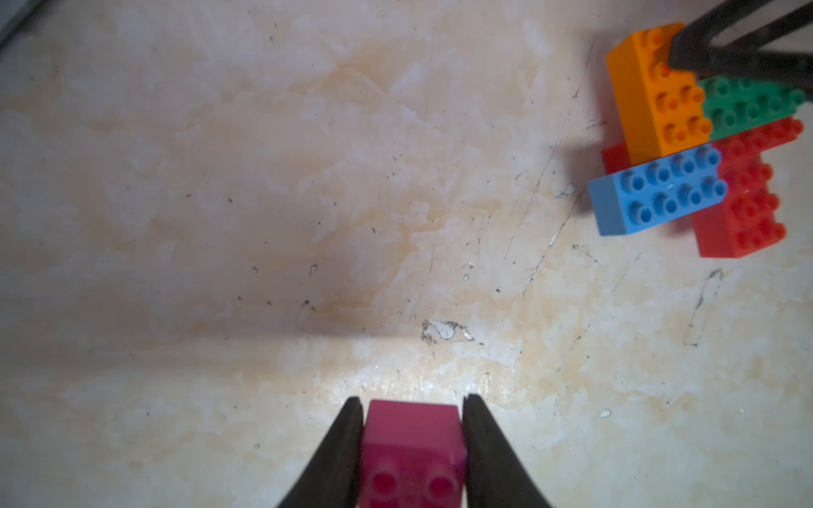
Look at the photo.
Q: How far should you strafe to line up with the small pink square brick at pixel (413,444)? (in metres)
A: I'd say 0.001 m right.
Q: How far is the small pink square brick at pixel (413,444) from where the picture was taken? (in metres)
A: I'd say 0.080 m.
